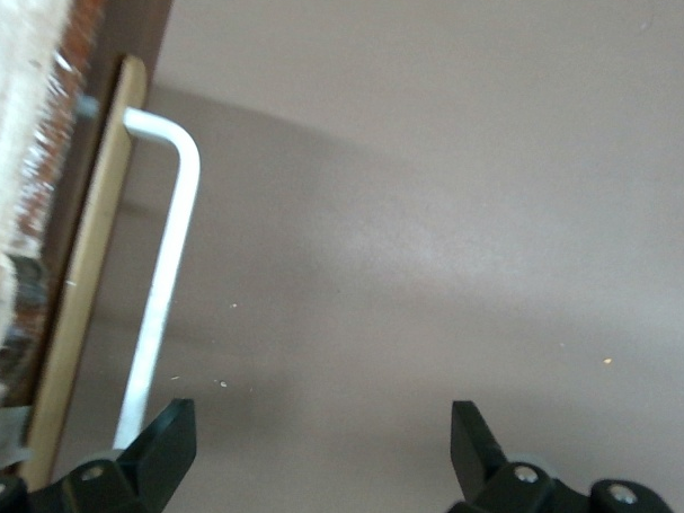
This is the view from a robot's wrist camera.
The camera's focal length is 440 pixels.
<question>How far away does the spot at pixel <379, 429> sit from the point where this was shot (meters)?</question>
<answer>about 0.325 m</answer>
<question>Distance to the spot at pixel <424, 415> exceeds distance to the spot at pixel <116, 114> by how much (meters)?</question>
<answer>about 0.154 m</answer>
<question>What's the camera depth reading for the spot at pixel <236, 421> (meters)?</question>
<answer>about 0.307 m</answer>
<question>Could you estimate how far the spot at pixel <499, 213> is from the camera (meters)?</question>
<answer>about 0.354 m</answer>
